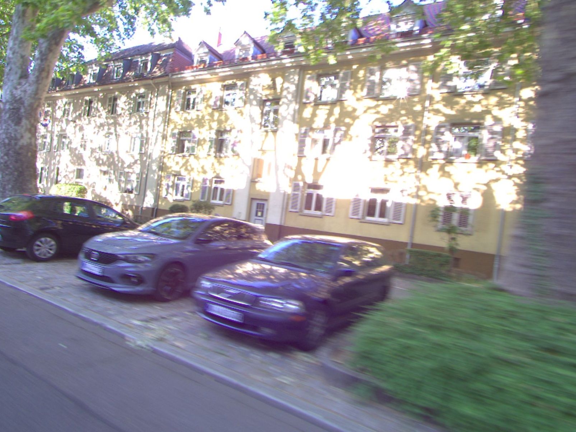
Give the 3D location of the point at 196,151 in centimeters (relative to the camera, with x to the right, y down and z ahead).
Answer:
(-610, -411, 2344)

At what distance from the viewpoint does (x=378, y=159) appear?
1743 centimetres

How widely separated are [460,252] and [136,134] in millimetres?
23114

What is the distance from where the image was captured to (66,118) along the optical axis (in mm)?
31277

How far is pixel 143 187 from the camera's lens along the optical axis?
25.5m

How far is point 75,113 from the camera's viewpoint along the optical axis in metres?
30.6

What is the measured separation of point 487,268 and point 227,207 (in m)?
14.1

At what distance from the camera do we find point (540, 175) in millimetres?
4256

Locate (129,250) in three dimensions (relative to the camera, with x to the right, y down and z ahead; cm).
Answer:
(-249, 51, 549)

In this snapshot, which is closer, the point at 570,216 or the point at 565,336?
the point at 565,336

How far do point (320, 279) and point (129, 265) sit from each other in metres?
2.95

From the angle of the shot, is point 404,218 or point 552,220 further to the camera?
point 404,218

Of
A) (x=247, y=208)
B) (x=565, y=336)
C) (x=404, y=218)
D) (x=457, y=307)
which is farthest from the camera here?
(x=247, y=208)

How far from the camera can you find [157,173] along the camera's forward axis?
81.5 ft

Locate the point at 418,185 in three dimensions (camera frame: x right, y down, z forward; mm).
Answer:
(5943, -1302, 16398)

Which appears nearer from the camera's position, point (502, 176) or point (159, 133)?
point (502, 176)

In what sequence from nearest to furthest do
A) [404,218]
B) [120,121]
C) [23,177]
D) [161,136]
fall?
[23,177] < [404,218] < [161,136] < [120,121]

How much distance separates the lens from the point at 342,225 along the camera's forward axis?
59.3 feet

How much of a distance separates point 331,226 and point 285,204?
3.00 metres

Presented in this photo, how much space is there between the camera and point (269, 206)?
20.1 metres

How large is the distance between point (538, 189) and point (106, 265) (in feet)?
19.9

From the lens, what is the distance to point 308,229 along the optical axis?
1897 cm

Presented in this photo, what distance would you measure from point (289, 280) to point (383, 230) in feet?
43.6
